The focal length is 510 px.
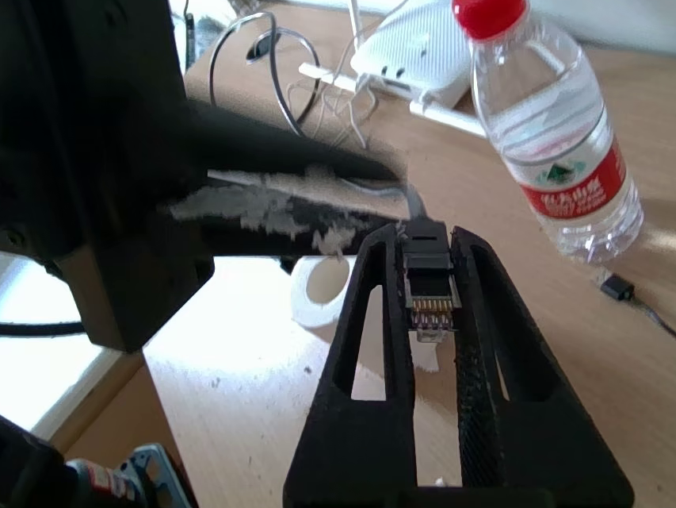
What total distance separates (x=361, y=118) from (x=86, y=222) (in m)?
0.51

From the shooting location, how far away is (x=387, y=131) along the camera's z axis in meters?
0.58

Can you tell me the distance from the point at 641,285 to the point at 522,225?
0.11 meters

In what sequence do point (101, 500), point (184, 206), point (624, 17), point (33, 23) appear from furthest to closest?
point (101, 500) > point (624, 17) > point (184, 206) > point (33, 23)

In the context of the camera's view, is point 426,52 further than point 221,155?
Yes

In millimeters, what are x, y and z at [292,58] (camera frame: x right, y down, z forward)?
(-71, -315, 842)

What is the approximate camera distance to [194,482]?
1.592 feet

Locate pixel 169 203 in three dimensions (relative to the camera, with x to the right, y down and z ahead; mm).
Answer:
(-52, -16, 165)

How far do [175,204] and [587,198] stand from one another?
9.23 inches

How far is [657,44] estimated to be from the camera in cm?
40.6

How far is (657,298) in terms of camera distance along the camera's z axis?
0.998 ft

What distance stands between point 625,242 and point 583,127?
0.11m

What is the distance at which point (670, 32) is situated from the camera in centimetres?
38.8

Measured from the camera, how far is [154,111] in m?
0.16

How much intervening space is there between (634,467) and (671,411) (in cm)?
3.8

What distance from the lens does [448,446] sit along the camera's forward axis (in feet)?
1.13

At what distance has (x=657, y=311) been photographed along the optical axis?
300mm

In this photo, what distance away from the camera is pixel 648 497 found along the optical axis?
257mm

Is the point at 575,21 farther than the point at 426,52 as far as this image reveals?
No

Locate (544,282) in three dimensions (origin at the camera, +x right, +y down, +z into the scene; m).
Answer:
(0.150, 0.021, 0.359)

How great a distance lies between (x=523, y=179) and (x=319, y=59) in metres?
0.56

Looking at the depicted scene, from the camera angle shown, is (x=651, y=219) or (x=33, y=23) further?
(x=651, y=219)

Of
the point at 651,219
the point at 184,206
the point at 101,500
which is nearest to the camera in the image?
the point at 184,206
